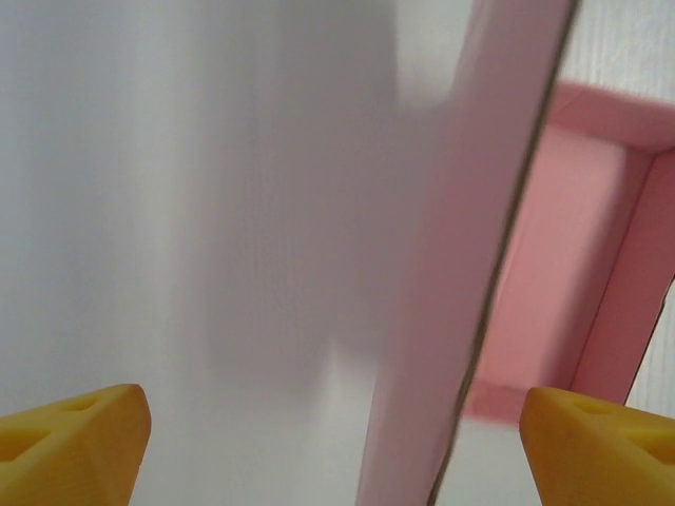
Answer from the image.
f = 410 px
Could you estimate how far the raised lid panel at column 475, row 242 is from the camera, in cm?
22.1cm or so.

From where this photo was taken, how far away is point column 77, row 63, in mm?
Close to 244mm.

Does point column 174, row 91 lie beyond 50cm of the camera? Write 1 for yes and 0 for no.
0

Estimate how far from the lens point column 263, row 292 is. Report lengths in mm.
About 241mm.

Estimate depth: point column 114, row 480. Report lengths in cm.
Its depth is about 8.1cm.

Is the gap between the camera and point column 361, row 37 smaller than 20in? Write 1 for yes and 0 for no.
1

